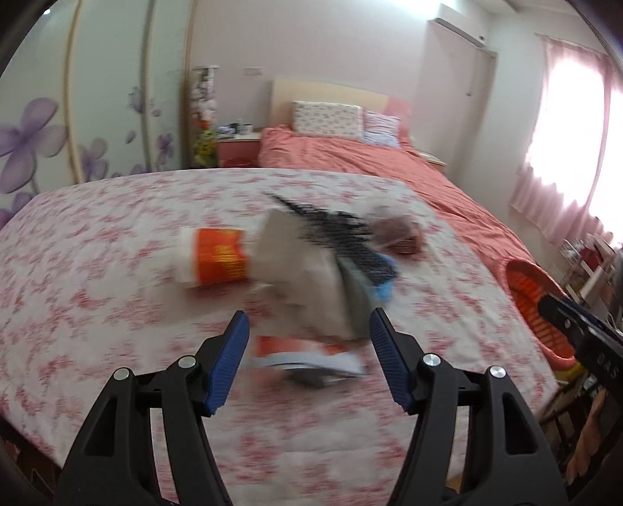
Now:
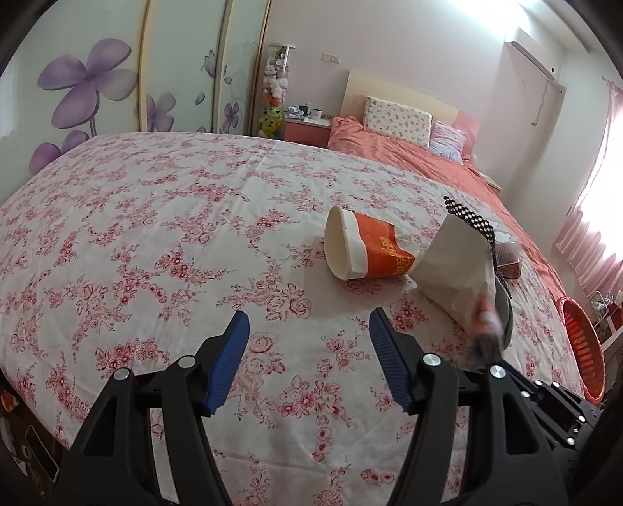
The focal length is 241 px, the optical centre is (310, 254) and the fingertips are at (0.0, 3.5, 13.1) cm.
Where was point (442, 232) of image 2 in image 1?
[267, 229]
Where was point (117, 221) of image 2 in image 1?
[48, 272]
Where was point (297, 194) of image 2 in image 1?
[177, 220]
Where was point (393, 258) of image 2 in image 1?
[220, 263]
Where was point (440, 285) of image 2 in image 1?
[277, 280]
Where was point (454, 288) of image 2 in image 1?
[288, 281]
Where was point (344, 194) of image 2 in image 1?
[219, 210]
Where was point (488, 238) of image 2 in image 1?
[315, 224]
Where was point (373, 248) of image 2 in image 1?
[204, 258]
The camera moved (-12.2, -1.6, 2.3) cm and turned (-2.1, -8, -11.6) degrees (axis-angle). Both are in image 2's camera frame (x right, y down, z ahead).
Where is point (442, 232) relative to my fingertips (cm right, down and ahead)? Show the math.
Match in image 1: (267, 229)
Lens distortion: too large to triangulate
Depth by eye ≈ 19.0 cm
Right of the camera ≈ 11.8 cm
Down from the camera ≈ -2.0 cm
Offset = (right, down, depth) - fingertips = (11.8, -2.0, 19.0) - (0.0, 3.5, 13.1) = (11.8, -5.5, 5.9) cm
Between the fingers? no
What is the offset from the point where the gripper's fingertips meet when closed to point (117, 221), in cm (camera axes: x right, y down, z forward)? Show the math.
Match in image 1: (48, 272)
Lens distortion: too large to triangulate
Depth by eye ≈ 21.2 cm
Right of the camera ≈ -22.6 cm
Down from the camera ≈ -3.9 cm
Offset = (right, down, depth) - fingertips = (-22.6, -3.9, 21.2) - (0.0, 3.5, 13.1) = (-22.6, -7.4, 8.1) cm
Between the fingers? no
